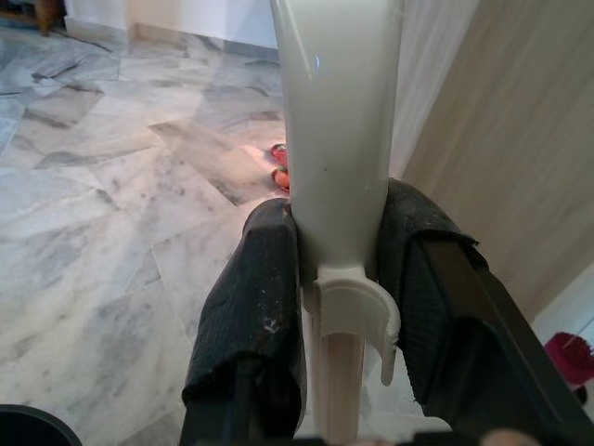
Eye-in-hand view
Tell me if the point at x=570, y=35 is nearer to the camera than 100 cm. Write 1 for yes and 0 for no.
1
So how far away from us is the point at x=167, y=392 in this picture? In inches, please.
About 31.3 in.
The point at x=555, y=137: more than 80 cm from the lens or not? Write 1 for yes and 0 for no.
0
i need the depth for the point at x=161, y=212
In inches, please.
About 47.4 in.
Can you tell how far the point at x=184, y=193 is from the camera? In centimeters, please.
About 129.2 cm.
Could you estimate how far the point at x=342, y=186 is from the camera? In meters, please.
About 0.071 m.
